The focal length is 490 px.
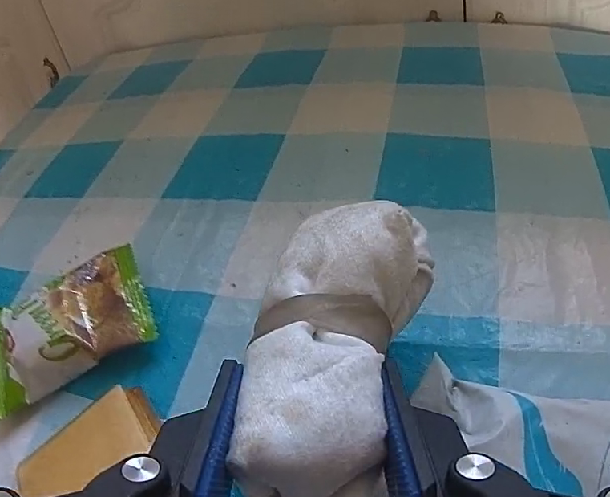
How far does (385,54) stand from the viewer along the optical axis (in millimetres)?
323

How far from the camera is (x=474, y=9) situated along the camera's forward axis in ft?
1.110

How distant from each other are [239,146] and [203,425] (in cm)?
20.3

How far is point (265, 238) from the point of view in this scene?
218mm

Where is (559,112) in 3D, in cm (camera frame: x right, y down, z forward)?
(14.6, -7.8, 24.9)

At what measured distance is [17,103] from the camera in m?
0.528

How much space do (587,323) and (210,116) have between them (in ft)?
0.803

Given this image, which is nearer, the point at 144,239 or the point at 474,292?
the point at 474,292

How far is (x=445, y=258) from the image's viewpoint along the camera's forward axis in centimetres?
19.3

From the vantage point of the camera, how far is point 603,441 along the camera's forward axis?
112 millimetres

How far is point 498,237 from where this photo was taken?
19.6cm

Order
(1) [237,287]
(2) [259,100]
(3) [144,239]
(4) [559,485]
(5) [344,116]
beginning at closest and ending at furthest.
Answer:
(4) [559,485], (1) [237,287], (3) [144,239], (5) [344,116], (2) [259,100]

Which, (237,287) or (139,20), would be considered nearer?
(237,287)

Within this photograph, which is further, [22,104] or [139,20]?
[22,104]

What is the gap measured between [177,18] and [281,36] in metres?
0.108

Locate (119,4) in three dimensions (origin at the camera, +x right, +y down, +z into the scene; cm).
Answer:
(-17.6, -22.9, 40.2)

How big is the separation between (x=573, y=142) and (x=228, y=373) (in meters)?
0.216

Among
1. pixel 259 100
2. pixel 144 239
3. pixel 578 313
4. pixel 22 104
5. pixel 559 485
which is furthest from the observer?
pixel 22 104

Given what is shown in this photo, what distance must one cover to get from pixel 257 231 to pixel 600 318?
14.9cm

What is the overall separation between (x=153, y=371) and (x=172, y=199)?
102 millimetres

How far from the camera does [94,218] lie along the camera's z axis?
0.252 metres

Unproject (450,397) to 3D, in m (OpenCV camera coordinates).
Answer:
(0.042, 0.043, 0.134)

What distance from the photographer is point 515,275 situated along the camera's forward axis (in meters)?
0.180
